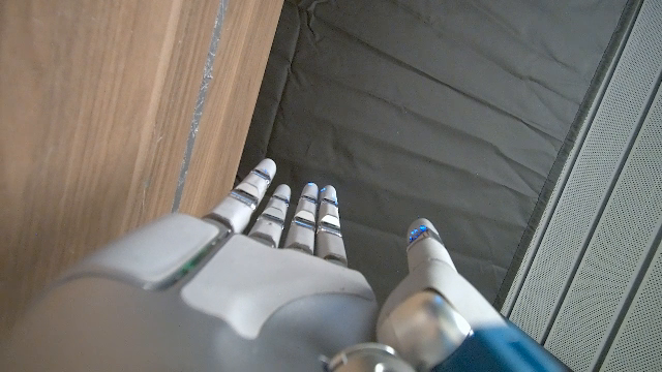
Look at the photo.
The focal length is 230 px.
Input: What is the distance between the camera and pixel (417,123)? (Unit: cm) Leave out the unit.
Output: 57.5
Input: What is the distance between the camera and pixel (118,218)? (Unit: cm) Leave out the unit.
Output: 19.8
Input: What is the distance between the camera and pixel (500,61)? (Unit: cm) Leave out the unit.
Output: 58.0
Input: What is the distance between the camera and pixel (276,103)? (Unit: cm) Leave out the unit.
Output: 52.5
